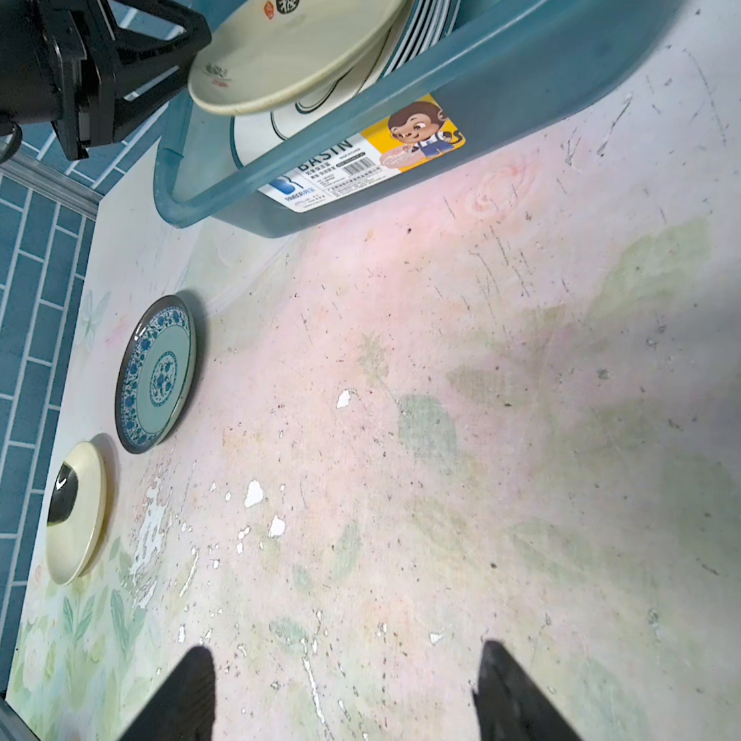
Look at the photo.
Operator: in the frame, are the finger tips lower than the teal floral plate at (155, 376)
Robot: Yes.
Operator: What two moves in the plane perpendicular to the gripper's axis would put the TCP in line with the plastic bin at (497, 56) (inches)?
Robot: In the tool frame, pointing the fingers straight at the plastic bin at (497, 56) calls for a shift of 2.4 in to the right and 4.8 in up.
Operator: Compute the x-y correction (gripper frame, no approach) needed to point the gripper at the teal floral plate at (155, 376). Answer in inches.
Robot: Move 7.4 in to the left and 3.8 in down.
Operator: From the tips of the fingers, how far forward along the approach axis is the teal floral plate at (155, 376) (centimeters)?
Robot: Roughly 36.9 cm ahead of the tips.
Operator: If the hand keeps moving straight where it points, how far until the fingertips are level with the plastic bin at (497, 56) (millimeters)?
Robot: Close to 144 mm.
